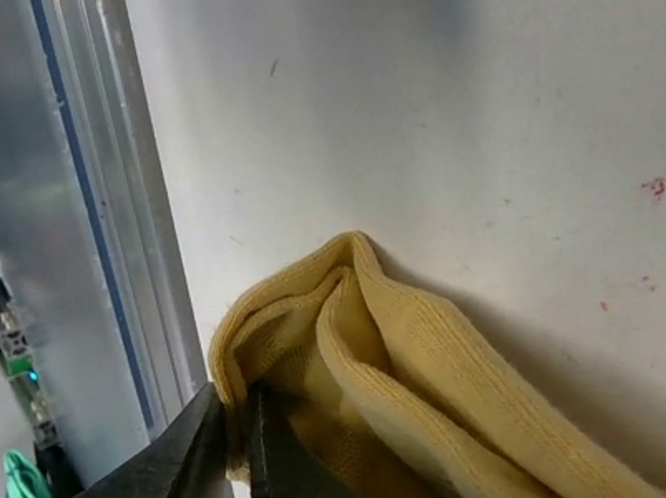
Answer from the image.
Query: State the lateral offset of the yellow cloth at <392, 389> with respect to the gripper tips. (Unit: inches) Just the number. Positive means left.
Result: -1.1
